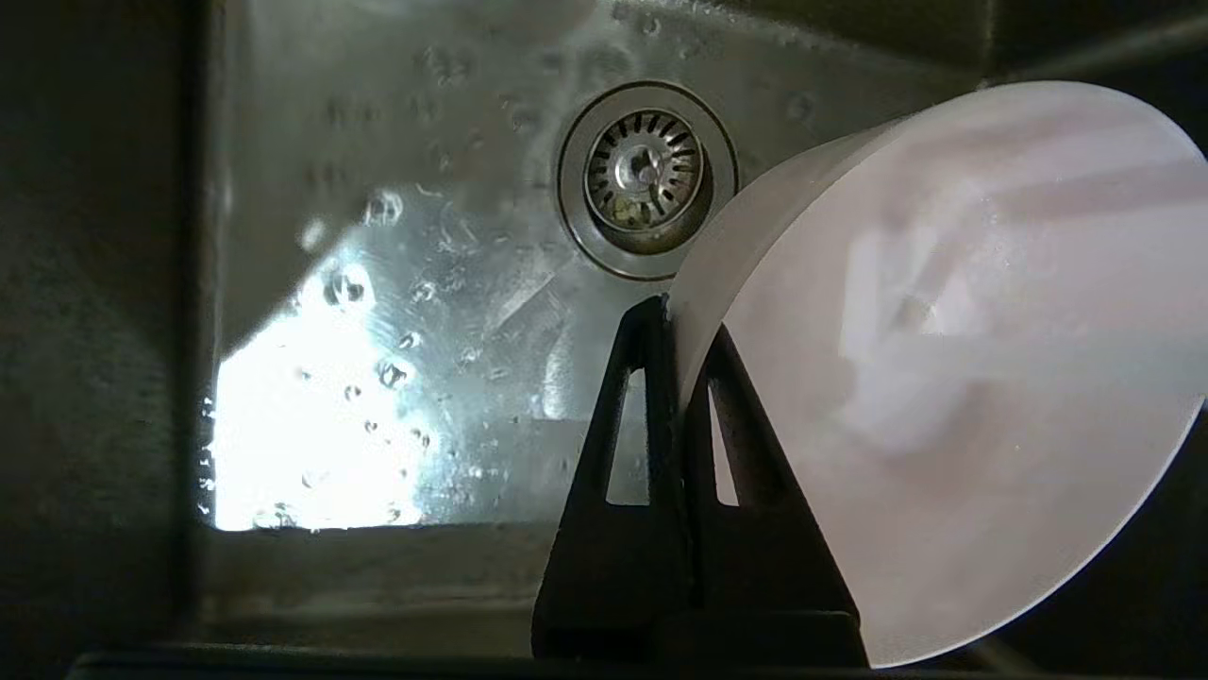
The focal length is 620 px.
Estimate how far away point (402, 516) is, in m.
0.37
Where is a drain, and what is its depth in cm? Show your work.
Position in the image: (647, 178)
Endpoints: (584, 251), (697, 100)
Size in pixels = √((697 - 584)² + (251 - 100)²) = 189 px
True size ≈ 11.8 cm
Depth = focal length · true size / size in pixels = 620 · 11.8 / 189 = 38.7 cm
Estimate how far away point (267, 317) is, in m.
0.33
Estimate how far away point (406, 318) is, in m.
0.35
